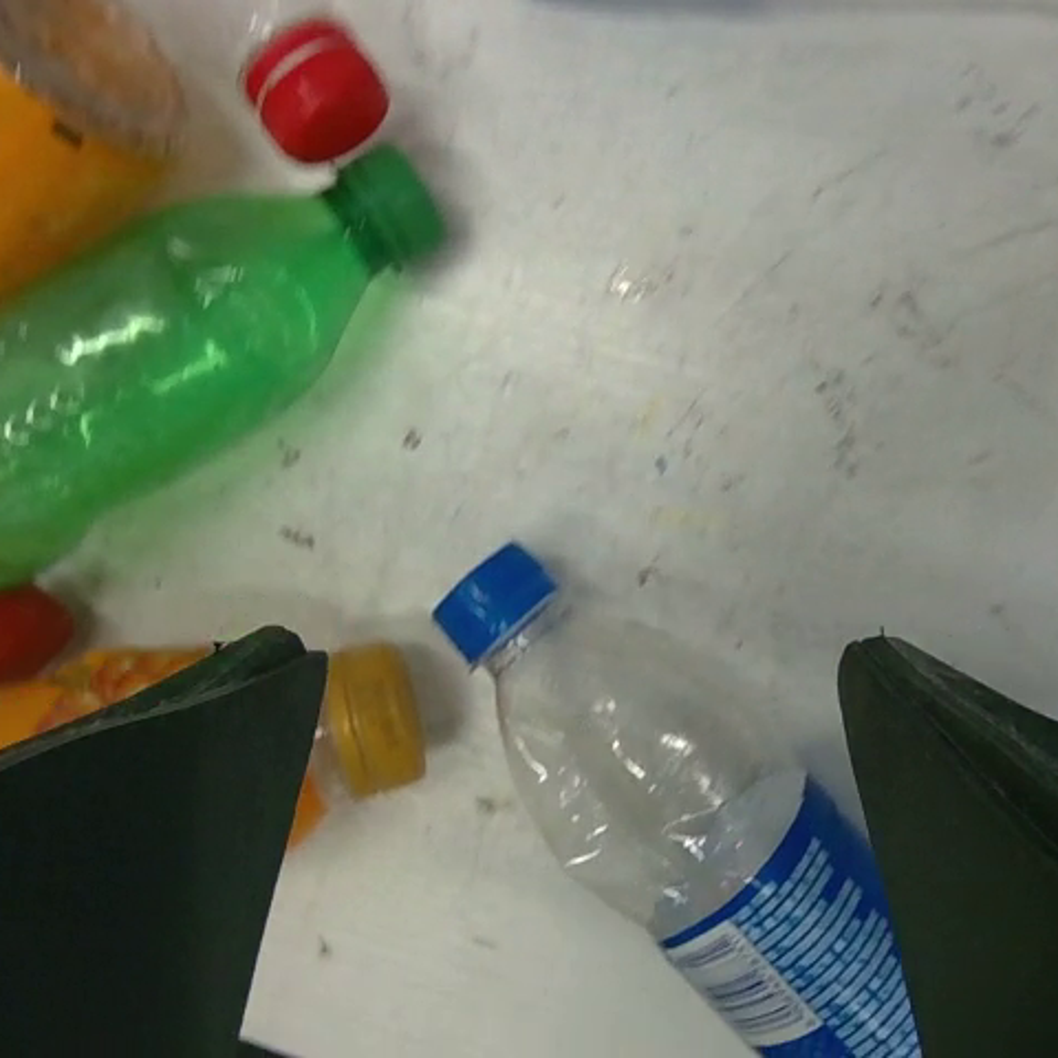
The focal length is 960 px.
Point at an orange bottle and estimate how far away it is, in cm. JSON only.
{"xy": [371, 743], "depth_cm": 24.1}
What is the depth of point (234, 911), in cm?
11.6
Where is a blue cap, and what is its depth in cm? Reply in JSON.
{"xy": [488, 607], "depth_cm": 23.4}
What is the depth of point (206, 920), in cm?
10.7
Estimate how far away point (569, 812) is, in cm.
24.2
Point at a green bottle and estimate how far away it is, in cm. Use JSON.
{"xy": [7, 435], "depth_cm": 22.3}
